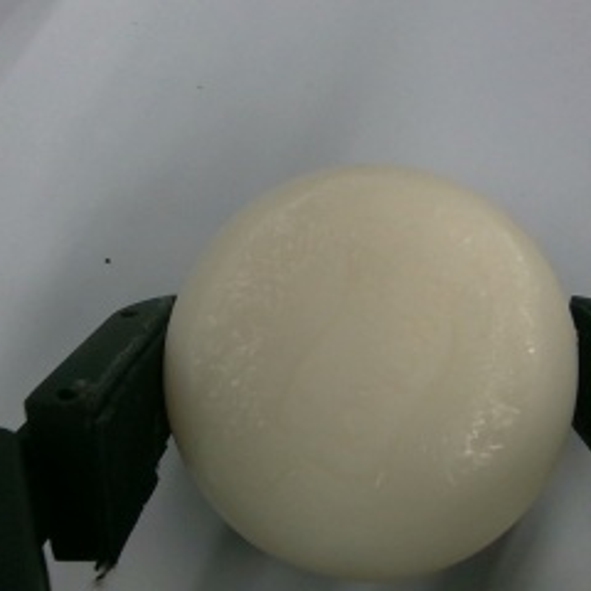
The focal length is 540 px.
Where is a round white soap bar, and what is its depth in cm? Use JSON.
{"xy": [370, 345], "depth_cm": 7.1}
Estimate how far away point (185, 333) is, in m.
0.075
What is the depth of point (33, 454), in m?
0.066
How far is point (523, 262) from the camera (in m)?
0.075
